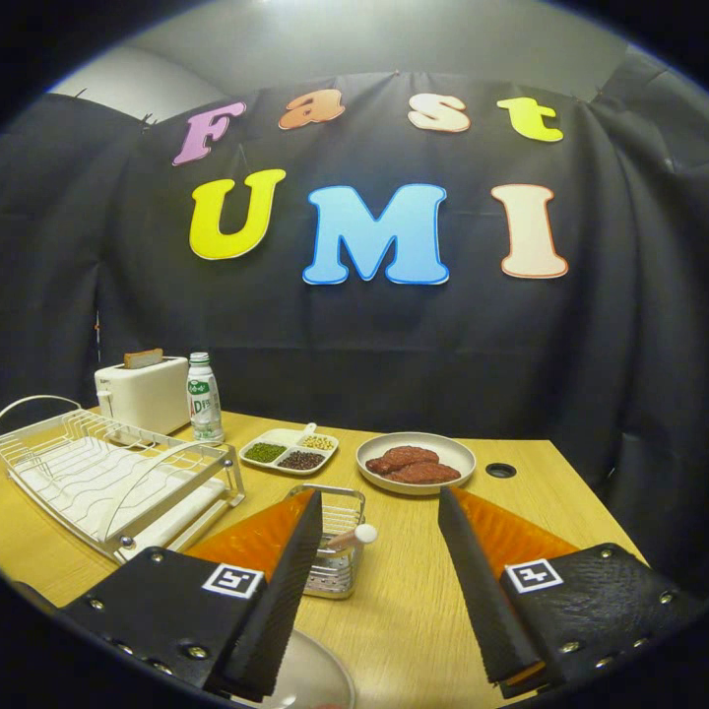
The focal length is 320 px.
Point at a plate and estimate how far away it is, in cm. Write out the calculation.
Location: (454, 454)
Opposite edges: (356, 463), (476, 463)
Apparent size = 476 - 356 = 120 px
Physical size ≈ 19.6 cm
Distance = focal length × physical size / apparent size = 320 × 19.6 / 120 = 52.3 cm
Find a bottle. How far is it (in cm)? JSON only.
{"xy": [200, 382], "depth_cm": 49.8}
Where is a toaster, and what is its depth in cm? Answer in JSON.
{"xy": [143, 400], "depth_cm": 45.7}
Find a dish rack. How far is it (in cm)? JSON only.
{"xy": [134, 485], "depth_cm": 32.7}
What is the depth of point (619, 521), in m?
0.55
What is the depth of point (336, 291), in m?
0.72
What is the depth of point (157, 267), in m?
0.73
